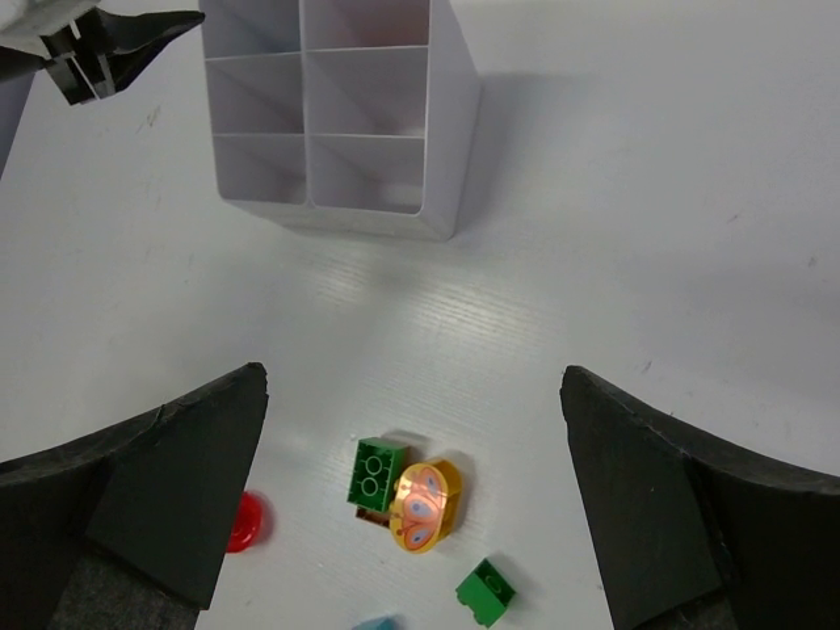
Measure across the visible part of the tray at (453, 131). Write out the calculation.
Real size ≈ 21.2 cm
Edge pixels: (210, 120), (475, 120)
Apparent size = 475 - 210 = 265 px
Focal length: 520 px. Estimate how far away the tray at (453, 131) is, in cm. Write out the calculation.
Distance = focal length * real size / apparent size = 520 * 21.2 / 265 = 41.6 cm
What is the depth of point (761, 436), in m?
0.32
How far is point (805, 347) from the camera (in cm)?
32.1
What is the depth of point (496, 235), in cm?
40.7
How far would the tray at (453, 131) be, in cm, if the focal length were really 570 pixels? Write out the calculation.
Distance = focal length * real size / apparent size = 570 * 21.2 / 265 = 45.6 cm
